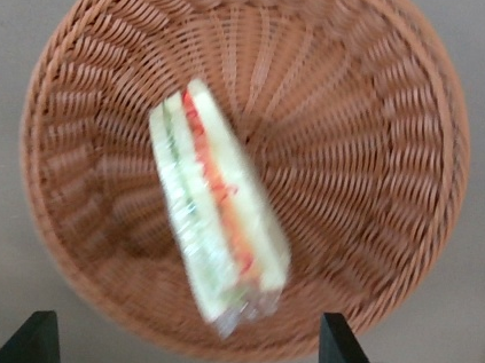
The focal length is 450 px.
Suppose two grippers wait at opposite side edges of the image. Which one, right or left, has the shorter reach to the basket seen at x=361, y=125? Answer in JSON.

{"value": "right"}

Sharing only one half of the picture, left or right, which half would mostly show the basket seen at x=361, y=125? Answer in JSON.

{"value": "right"}

